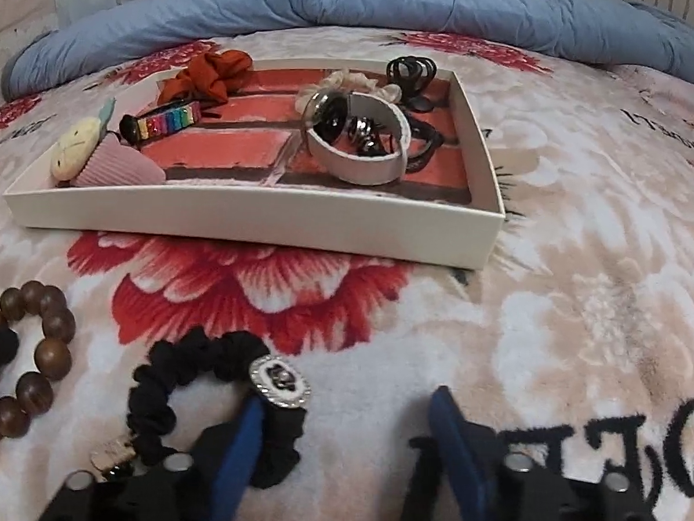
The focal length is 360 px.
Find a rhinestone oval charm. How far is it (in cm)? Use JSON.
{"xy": [279, 383], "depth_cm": 11.7}
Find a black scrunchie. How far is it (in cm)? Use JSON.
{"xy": [176, 365], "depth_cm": 11.5}
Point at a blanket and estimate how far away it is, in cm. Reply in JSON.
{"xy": [630, 328], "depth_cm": 13.8}
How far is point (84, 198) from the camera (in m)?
0.16
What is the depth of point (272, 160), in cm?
22.0
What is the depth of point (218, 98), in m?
0.28
